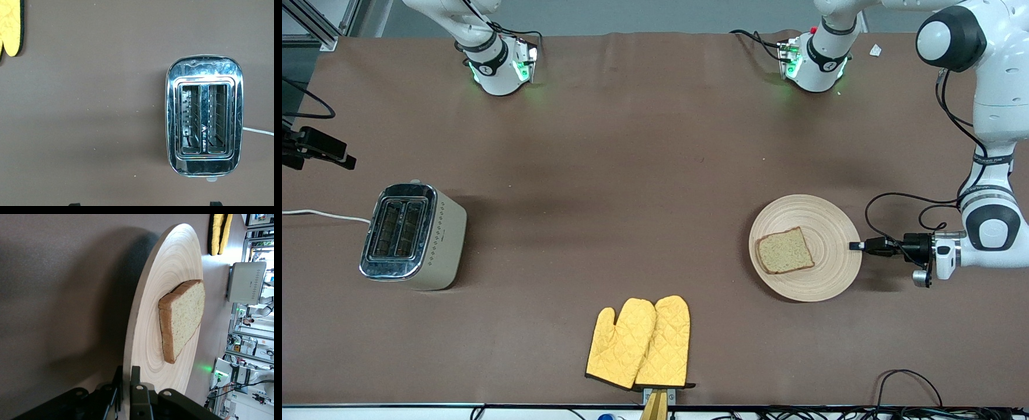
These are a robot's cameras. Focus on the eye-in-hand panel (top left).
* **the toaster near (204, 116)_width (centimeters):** 15
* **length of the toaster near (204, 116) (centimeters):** 24
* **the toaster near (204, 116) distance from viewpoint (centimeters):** 44
